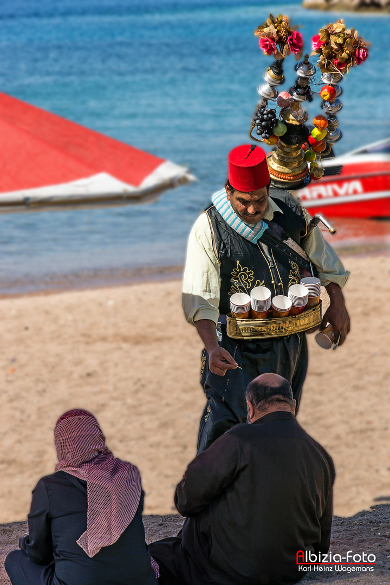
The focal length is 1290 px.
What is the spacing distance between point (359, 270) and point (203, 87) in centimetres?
3974

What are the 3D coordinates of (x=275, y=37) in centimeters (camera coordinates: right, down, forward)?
(35, -110, 557)

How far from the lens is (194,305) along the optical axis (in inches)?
208

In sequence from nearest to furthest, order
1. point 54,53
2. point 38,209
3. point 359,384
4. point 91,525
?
point 91,525, point 38,209, point 359,384, point 54,53

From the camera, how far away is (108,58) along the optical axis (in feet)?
239

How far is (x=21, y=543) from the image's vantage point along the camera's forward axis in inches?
200

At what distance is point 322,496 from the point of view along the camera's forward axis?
4.63m

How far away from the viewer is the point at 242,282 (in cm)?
553

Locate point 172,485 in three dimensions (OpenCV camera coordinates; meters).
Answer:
(-0.16, 1.39, 9.30)

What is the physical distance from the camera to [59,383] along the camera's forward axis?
39.4ft

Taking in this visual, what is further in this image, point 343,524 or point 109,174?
point 109,174

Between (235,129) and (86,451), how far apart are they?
123ft

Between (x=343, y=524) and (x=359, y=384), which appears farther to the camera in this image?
(x=359, y=384)

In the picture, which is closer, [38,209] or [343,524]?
[343,524]

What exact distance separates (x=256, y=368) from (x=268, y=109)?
119 cm

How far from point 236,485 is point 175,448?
5.62 meters

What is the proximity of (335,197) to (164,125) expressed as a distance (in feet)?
64.7

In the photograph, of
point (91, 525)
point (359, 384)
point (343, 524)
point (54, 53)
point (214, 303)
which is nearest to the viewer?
point (91, 525)

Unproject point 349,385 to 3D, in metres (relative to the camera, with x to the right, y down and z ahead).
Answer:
(1.41, 0.85, 11.77)

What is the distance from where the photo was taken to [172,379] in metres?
12.1

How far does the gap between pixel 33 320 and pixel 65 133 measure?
4841mm

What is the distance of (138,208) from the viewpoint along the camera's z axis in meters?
26.6

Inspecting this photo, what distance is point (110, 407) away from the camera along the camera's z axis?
1125cm
